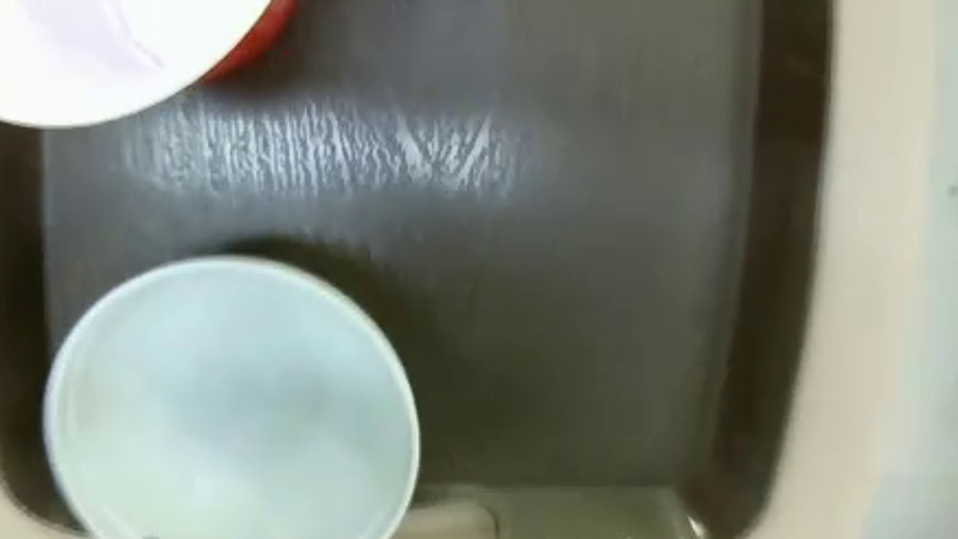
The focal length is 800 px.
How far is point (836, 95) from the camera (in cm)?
24.8
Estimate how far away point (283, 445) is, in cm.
27.2
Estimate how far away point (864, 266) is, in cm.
26.6
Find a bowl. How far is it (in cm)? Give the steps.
Pixel: (231, 428)
Edges: (44, 431), (419, 431)
Span in pixels = 419 - 44 = 375 px
Actual span ≈ 11.8 cm
Depth = focal length · actual span / span in pixels = 800 · 11.8 / 375 = 25.2 cm
